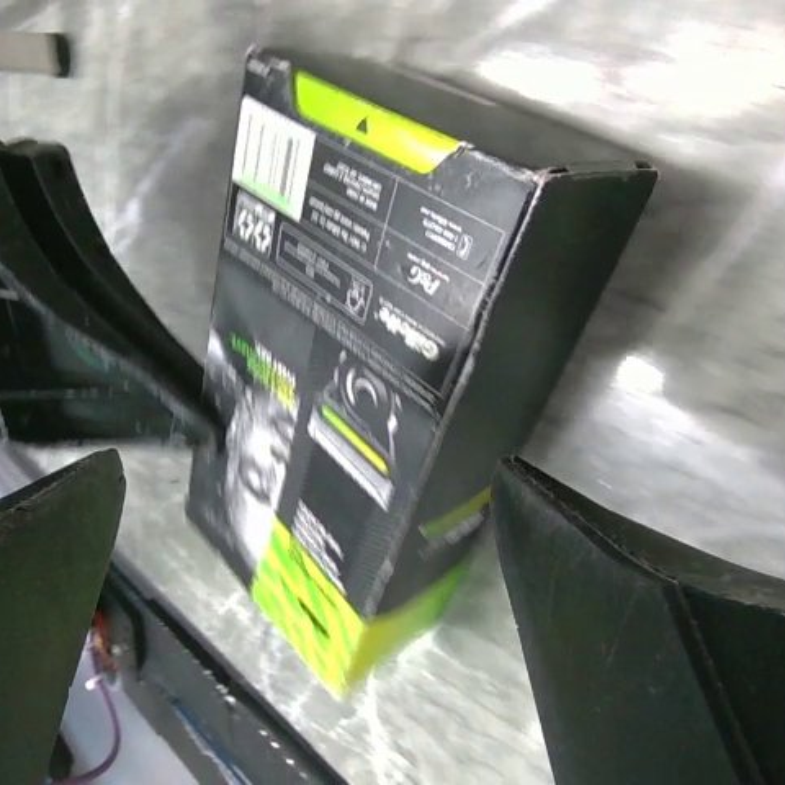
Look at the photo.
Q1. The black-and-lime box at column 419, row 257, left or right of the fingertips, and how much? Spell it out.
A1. Three centimetres to the right

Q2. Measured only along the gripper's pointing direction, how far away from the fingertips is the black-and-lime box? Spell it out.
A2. Three centimetres

